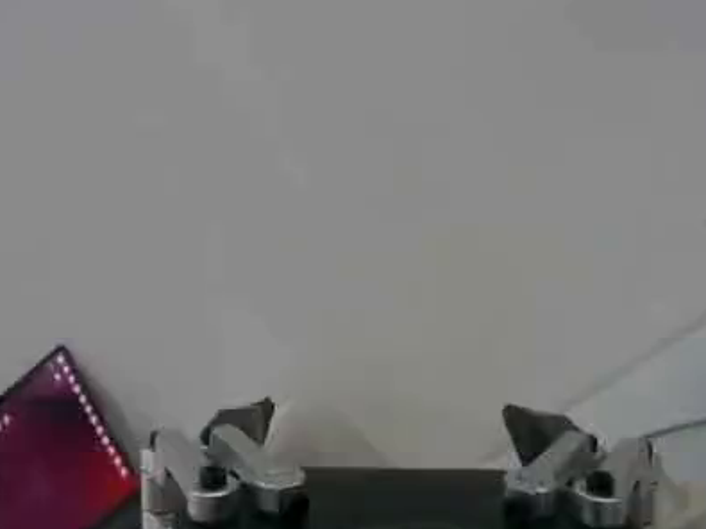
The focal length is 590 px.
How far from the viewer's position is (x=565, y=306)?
26.53 inches

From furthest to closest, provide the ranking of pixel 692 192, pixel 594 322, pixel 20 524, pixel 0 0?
pixel 20 524, pixel 0 0, pixel 594 322, pixel 692 192

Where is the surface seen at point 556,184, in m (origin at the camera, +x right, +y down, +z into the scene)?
(0.224, -0.087, 0.644)

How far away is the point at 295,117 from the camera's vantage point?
688 mm

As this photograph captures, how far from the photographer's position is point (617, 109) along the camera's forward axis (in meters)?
0.613

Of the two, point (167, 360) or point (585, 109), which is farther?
point (167, 360)

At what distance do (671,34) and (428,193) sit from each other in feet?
0.960

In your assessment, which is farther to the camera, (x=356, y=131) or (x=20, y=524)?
(x=20, y=524)

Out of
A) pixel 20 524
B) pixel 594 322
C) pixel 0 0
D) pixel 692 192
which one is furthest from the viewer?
pixel 20 524

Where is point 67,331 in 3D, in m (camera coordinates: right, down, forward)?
(-0.398, 0.094, 0.823)

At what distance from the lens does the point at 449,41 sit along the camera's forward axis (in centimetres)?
63.3

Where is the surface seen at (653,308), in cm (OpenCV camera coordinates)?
(33.7, 4.9, 65.4)

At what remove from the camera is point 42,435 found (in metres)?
0.844

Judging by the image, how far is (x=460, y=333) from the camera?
70.7 cm

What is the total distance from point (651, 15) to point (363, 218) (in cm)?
36.6

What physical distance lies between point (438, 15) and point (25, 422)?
30.84 inches

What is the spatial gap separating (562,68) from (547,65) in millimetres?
15

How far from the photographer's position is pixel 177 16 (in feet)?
2.270

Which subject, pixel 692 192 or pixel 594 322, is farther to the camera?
pixel 594 322

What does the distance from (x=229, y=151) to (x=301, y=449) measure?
40.0 centimetres

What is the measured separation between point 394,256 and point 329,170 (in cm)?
12.6

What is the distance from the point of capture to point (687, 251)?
2.076 ft

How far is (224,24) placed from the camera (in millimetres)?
681
